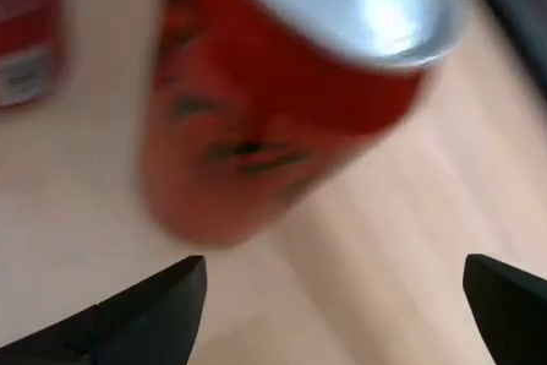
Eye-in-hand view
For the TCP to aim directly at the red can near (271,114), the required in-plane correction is 18 mm left and 43 mm up.
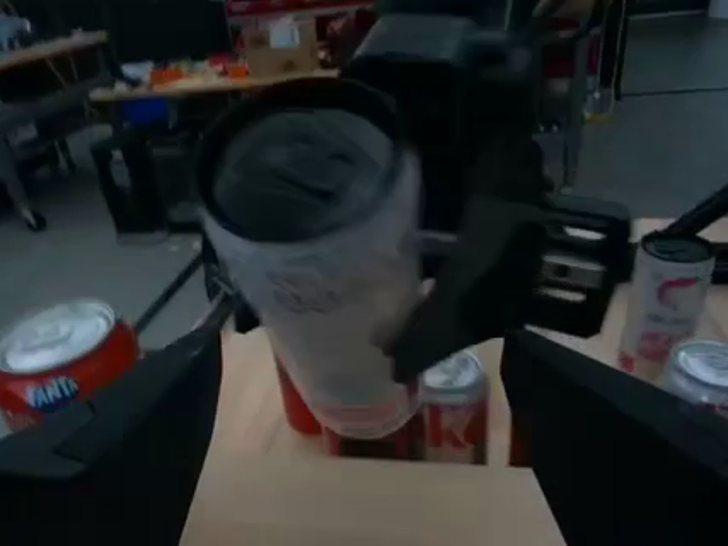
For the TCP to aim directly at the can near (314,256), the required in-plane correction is 11 mm left and 2 mm up.
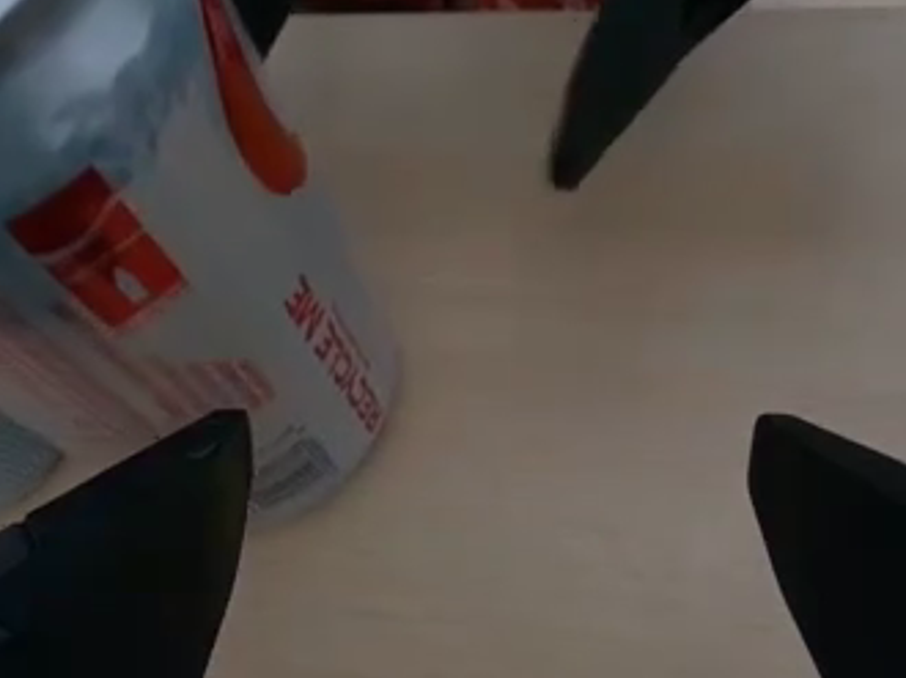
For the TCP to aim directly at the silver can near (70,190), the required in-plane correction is 49 mm left and 34 mm up.
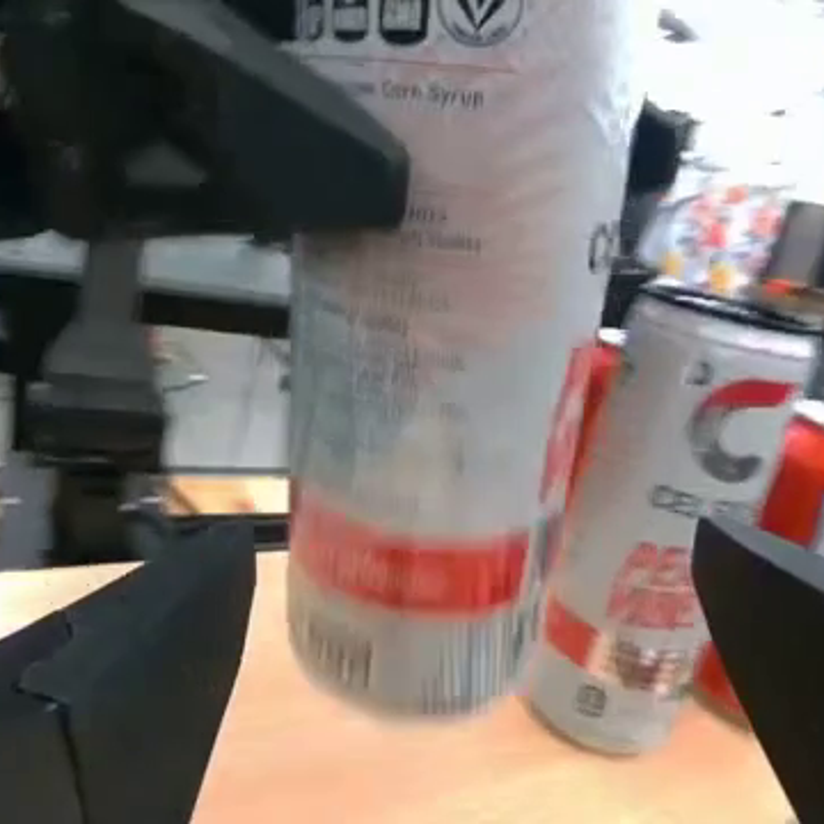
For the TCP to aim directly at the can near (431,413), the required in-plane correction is 7 mm left and 11 mm up.
